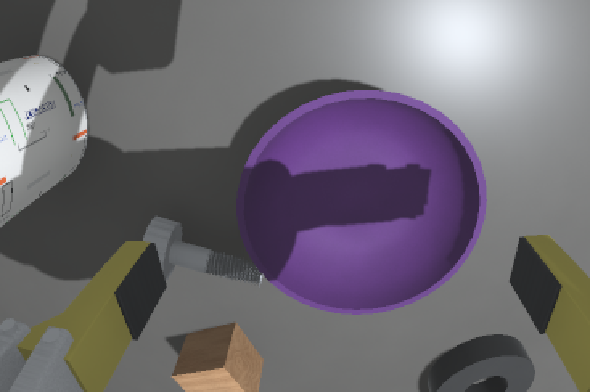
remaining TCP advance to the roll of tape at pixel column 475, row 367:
2 inches
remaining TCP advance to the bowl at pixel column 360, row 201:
3 inches
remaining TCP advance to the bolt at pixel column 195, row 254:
2 inches
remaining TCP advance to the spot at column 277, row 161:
2 inches
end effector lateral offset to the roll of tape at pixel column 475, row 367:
right 3 inches
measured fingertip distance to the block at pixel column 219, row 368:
5 inches
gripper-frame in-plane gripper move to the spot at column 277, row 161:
left 1 inch, up 0 inches
